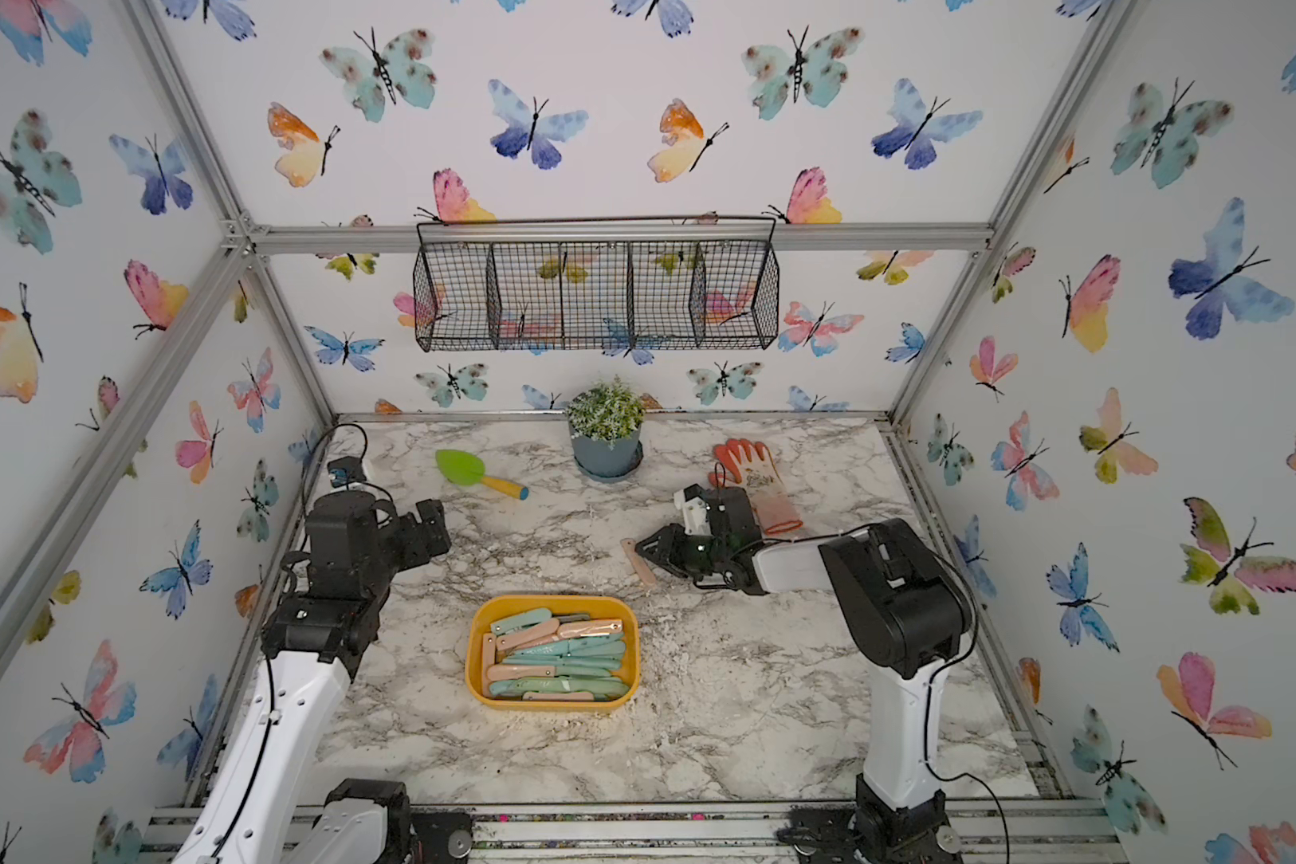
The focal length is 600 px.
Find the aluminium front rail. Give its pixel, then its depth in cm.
(591, 842), 76.7 cm
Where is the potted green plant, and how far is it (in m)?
(606, 418), 1.010 m
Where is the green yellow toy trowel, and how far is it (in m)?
(464, 467), 1.161 m
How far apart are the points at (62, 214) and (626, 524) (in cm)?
85.2
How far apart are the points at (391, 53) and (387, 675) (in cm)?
85.8
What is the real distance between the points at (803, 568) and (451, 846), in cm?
55.0
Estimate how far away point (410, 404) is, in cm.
126.3
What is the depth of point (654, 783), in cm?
80.4
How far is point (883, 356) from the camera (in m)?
1.172
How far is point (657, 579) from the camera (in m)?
0.991
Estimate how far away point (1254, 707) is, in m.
0.600
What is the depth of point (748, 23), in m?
0.762
